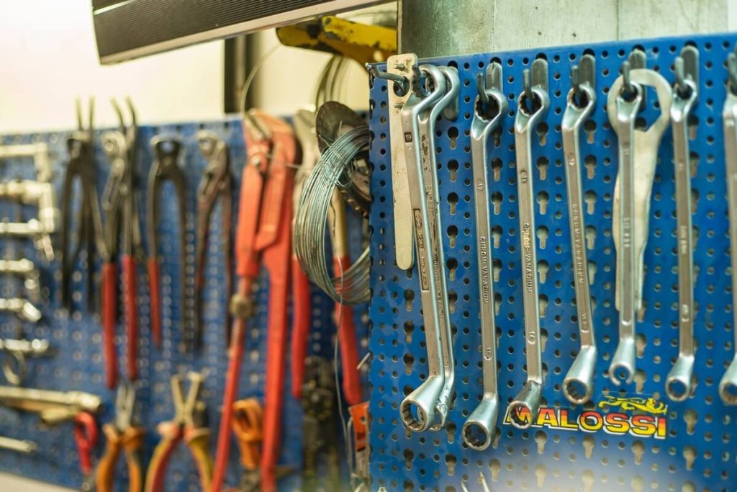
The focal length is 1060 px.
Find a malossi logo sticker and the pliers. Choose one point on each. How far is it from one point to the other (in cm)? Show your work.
Malossi logo sticker: at (604, 417), depth ~ 79.8 cm
Pliers: at (126, 233), depth ~ 123.1 cm
Offset in the image plane ~ 48.1 cm
Depth offset = 123.1 - 79.8 = 43.3 cm
Straight-line distance = sqrt(offset in the image plane**2 + depth offset**2) = sqrt(48.1**2 + 43.3**2) = 64.7 cm
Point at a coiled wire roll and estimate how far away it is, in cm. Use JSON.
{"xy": [317, 220], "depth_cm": 87.6}
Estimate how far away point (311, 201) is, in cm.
86.9
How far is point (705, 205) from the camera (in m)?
0.773
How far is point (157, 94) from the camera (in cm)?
137.6
